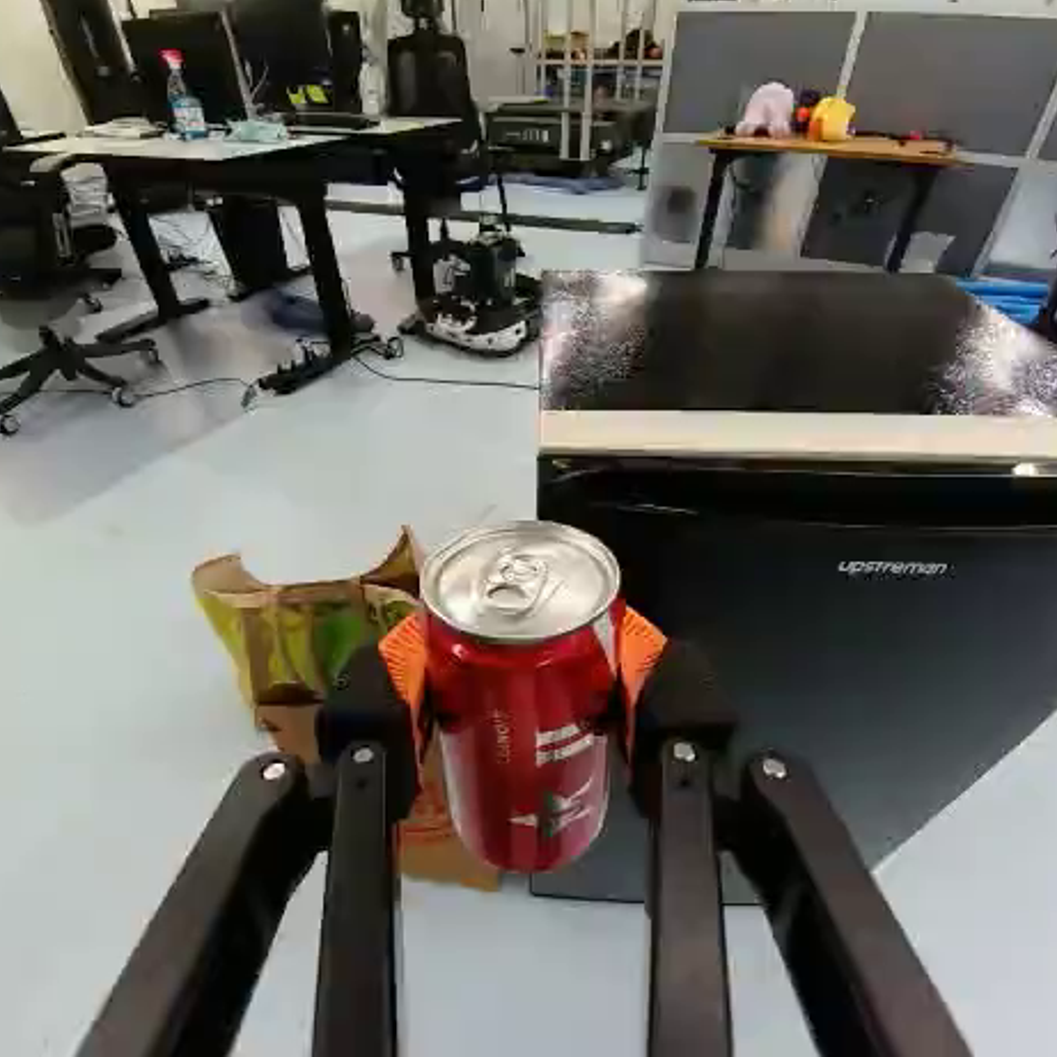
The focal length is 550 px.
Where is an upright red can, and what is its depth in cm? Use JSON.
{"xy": [526, 727], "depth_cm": 14.4}
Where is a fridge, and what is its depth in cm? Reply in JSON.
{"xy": [886, 622], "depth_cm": 39.6}
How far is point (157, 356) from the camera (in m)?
2.34
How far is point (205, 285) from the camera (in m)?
3.13
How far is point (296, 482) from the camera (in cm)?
167.8
